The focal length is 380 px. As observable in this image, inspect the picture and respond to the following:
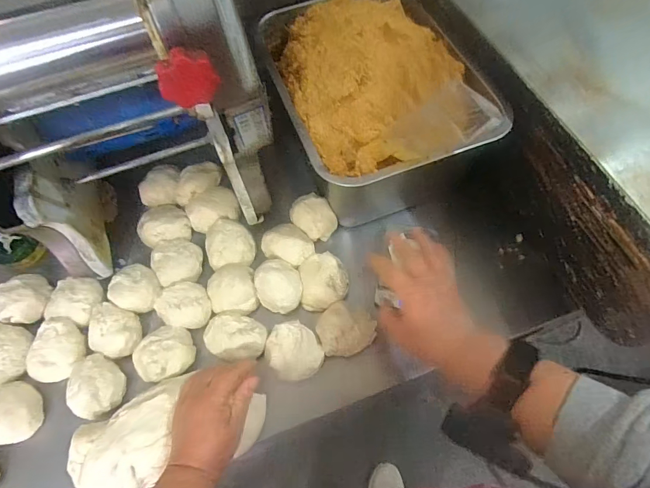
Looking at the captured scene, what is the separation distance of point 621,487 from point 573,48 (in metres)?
0.506

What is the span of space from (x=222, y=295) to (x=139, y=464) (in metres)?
0.205

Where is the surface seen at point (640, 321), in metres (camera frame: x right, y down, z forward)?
(0.349, 0.085, 0.420)

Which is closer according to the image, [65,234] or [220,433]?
[220,433]

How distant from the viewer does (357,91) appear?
50.6cm

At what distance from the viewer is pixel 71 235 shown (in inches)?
18.77

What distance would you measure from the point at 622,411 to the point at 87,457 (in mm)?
501

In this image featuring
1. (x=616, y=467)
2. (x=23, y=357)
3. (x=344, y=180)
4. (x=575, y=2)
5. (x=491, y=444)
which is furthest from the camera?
(x=575, y=2)

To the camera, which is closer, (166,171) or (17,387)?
(17,387)

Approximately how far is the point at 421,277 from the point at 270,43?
0.444 meters

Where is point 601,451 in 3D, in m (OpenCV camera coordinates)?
(0.196, 0.146, 0.269)

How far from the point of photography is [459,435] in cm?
34.1

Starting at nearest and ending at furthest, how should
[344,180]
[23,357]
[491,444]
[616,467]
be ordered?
[616,467]
[491,444]
[344,180]
[23,357]

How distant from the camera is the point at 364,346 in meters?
0.480

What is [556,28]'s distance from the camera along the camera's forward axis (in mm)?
523

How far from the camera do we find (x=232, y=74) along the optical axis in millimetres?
338

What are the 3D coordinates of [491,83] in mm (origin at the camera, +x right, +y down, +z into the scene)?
(214, -207, 491)

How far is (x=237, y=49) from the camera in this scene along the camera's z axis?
342 millimetres

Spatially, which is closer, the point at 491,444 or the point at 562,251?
the point at 491,444

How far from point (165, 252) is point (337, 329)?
0.266 metres

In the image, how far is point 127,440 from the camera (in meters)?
0.412

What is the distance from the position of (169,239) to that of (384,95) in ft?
1.198

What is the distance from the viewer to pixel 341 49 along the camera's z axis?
0.500m
